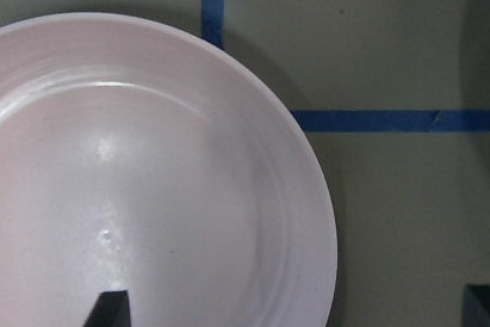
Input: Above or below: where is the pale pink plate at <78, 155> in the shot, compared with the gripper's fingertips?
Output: above
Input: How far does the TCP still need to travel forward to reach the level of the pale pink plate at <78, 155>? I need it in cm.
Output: 8.8
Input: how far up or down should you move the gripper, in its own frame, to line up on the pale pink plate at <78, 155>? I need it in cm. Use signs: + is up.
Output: 2.4
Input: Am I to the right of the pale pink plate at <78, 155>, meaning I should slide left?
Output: yes
